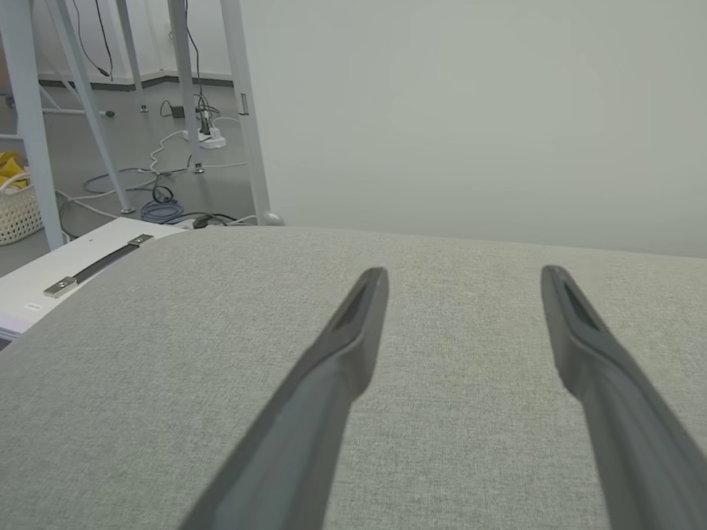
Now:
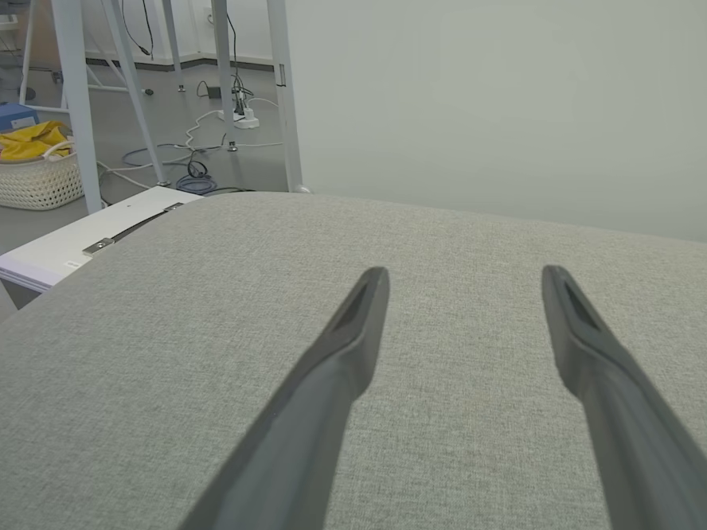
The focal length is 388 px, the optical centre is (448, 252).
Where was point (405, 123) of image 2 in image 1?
[371, 147]
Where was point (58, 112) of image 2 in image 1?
[13, 139]
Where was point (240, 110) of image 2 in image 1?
[205, 129]
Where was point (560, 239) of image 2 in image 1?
[525, 262]
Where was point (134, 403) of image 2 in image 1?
[99, 471]
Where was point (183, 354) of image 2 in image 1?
[147, 415]
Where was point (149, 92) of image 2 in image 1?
[109, 114]
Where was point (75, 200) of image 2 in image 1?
[34, 233]
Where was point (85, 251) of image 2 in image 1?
[46, 292]
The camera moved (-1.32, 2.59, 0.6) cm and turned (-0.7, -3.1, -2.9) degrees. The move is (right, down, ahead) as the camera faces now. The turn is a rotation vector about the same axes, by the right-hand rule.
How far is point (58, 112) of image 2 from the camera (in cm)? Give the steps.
In image 1: (13, 139)
Lens distortion: too large to triangulate
Depth by eye ~ 165.1 cm
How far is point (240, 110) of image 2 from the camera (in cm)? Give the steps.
In image 1: (205, 129)
Lens distortion: small
Corrected for the turn = (205, 129) rotated by (0.7, 3.1, 2.9) degrees = (239, 116)
Parallax in y = 116 - 110 = 6 px, too small to triangulate
Depth by eye ~ 175.6 cm
